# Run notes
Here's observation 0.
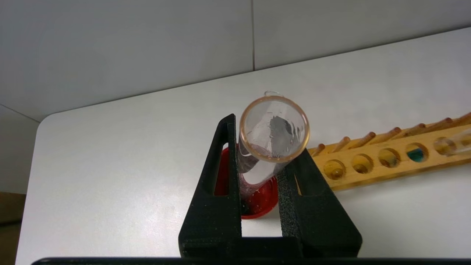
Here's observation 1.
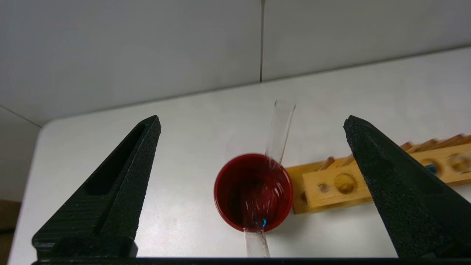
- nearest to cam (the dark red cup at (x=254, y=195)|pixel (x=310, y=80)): the dark red cup at (x=254, y=195)
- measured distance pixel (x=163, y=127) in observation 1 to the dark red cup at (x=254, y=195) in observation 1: 18.2 cm
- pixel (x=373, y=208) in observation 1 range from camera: 30.9 cm
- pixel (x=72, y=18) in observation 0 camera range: 26.3 cm
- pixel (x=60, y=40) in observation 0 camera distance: 28.7 cm
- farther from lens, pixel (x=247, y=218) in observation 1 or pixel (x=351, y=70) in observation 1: pixel (x=351, y=70) in observation 1
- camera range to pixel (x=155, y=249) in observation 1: 31.1 cm
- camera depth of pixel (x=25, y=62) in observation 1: 30.1 cm
